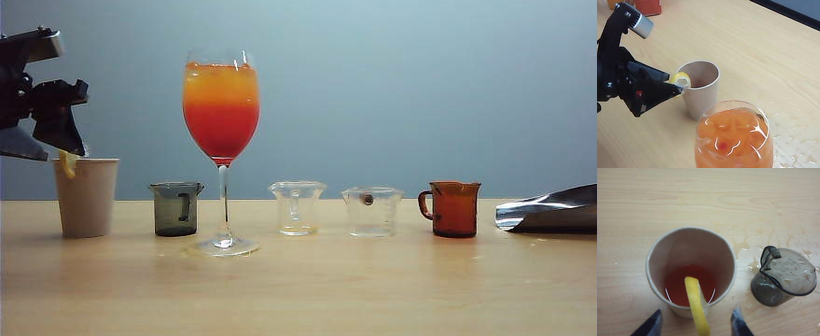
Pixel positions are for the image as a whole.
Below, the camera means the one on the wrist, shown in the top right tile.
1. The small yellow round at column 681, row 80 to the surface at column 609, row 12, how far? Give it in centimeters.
Around 52.4 centimeters.
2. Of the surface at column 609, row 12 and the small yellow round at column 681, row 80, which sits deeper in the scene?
That would be the surface at column 609, row 12.
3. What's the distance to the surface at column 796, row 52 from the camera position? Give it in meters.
Roughly 0.626 meters.
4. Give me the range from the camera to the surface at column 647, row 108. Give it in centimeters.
37.0 centimeters, roughly.
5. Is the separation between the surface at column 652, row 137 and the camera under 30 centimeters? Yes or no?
No
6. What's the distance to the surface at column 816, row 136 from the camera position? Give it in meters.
Somewhere near 0.450 meters.
